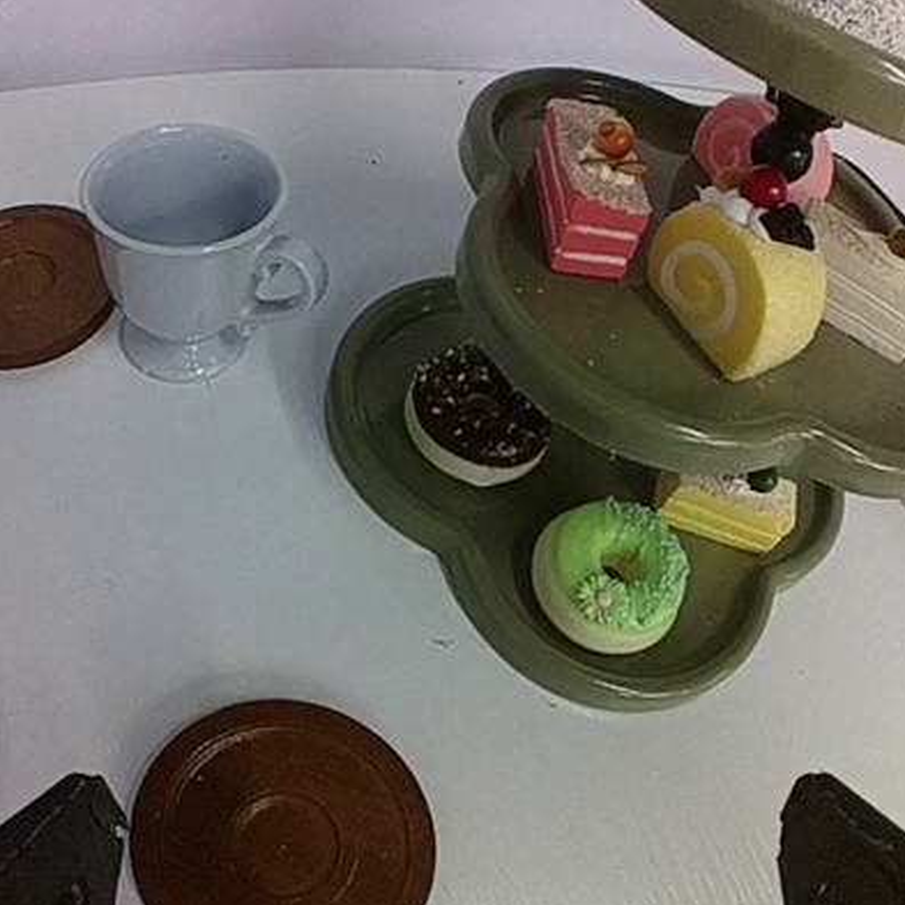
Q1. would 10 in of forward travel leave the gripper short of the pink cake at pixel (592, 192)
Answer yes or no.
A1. No.

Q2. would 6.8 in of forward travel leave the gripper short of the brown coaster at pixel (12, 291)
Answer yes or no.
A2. Yes.

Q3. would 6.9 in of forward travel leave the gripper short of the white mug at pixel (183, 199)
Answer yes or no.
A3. Yes.

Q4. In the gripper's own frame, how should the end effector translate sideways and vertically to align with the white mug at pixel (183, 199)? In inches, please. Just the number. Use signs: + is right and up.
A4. (-4.9, 1.6)

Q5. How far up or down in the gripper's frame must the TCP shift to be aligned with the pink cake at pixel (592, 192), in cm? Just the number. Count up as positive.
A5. 5.3

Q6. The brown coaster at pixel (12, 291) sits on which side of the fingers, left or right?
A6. left

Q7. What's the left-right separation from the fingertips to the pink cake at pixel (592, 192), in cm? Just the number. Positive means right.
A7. 4.4

